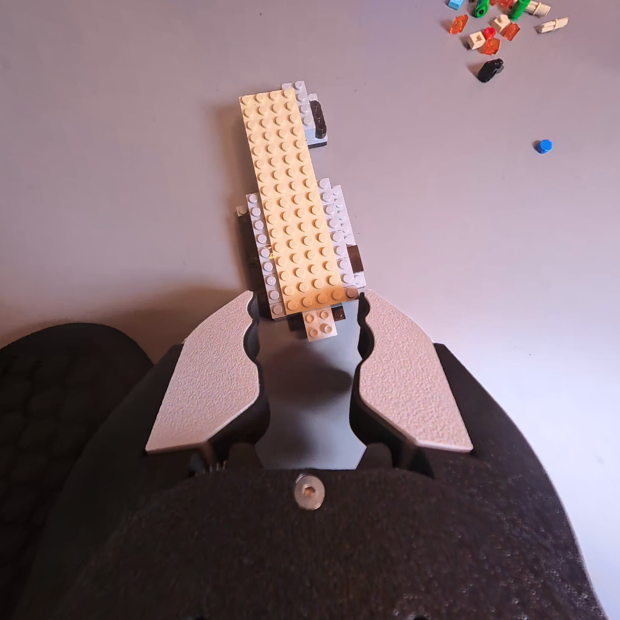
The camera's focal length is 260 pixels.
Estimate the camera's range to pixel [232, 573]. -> 4.0 cm, roughly.
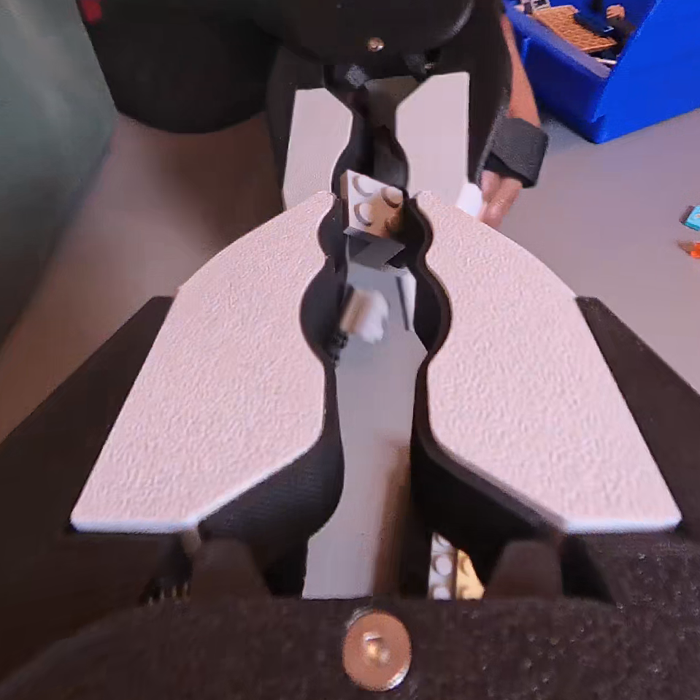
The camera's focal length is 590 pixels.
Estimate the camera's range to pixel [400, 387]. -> 24.5 cm, roughly.
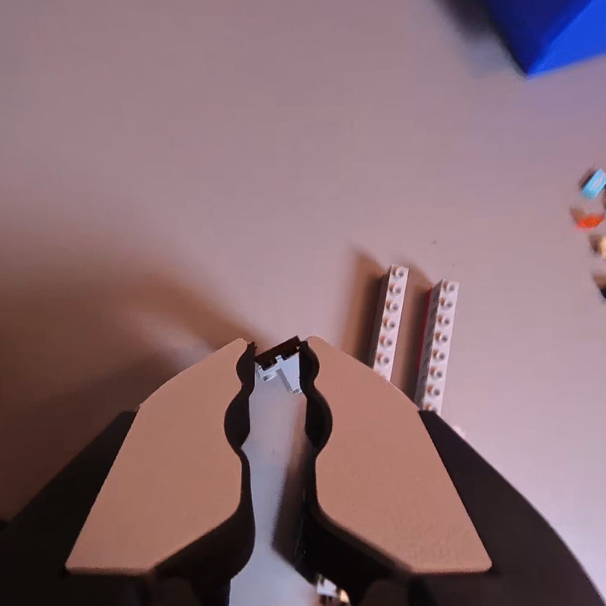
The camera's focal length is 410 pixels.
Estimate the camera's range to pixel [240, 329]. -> 18.0 cm, roughly.
